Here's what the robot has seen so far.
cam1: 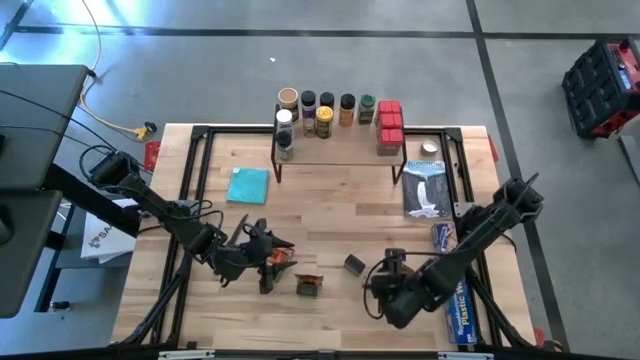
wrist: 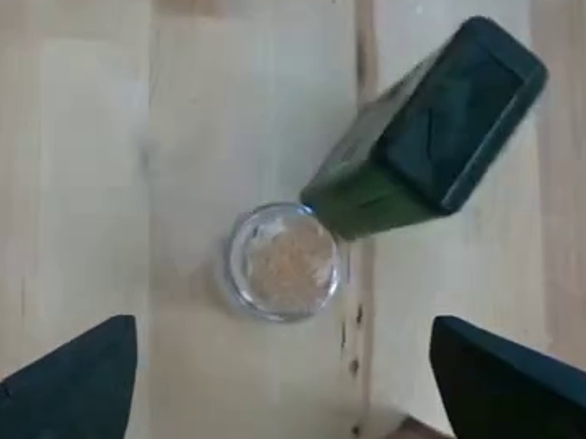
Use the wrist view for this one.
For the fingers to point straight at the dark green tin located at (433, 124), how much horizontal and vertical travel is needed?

45 mm right, 36 mm up.

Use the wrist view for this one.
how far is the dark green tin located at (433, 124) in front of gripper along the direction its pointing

About 55 mm.

